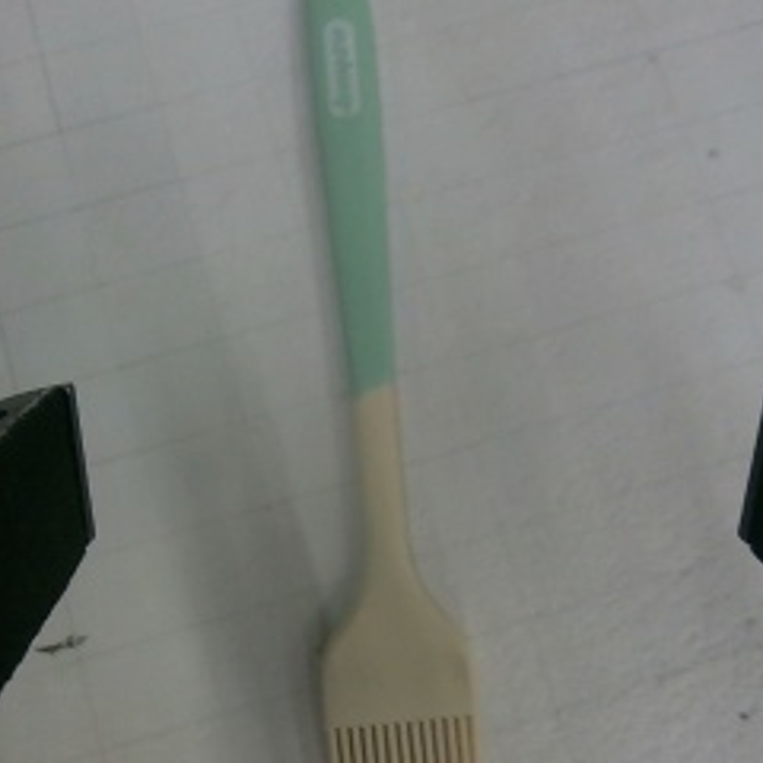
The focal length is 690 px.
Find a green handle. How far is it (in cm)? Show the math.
Location: (348, 109)
Edge pixels: (326, 199), (383, 195)
Apparent span = sqrt((383 - 326)**2 + (199 - 195)**2) = 57 px
Physical span ~ 1.3 cm
Depth = focal length * physical span / apparent span = 690 * 1.3 / 57 = 15.7 cm
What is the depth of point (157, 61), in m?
0.165
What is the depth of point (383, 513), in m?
0.153
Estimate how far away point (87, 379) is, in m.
0.156
